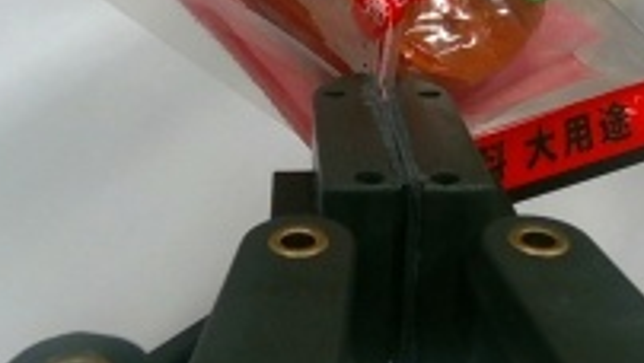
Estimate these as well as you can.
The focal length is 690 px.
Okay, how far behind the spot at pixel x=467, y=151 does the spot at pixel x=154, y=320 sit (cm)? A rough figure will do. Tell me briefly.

Estimated 13 centimeters.

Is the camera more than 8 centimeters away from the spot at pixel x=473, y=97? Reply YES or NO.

YES

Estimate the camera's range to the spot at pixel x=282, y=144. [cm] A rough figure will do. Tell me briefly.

Roughly 27 centimeters.

